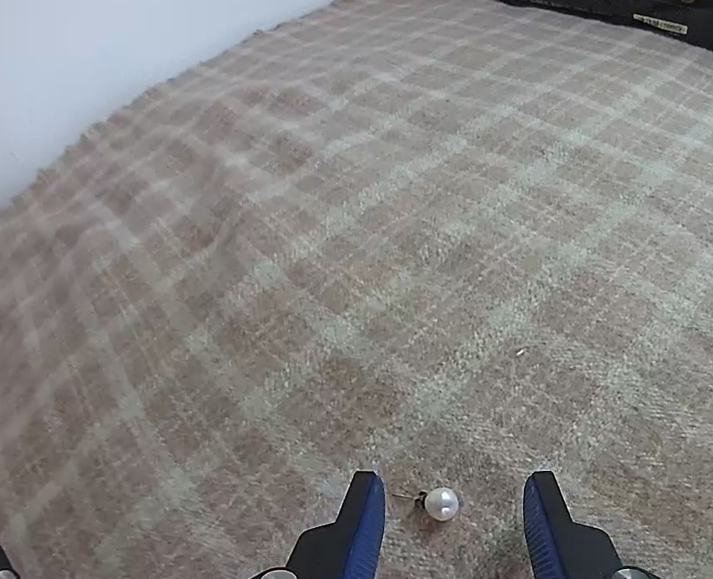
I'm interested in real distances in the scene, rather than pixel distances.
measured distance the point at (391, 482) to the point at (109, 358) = 14.4 cm
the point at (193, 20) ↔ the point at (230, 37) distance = 4.8 cm
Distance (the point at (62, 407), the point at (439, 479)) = 17.0 cm
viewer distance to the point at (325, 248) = 21.5 cm
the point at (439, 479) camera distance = 13.3 cm
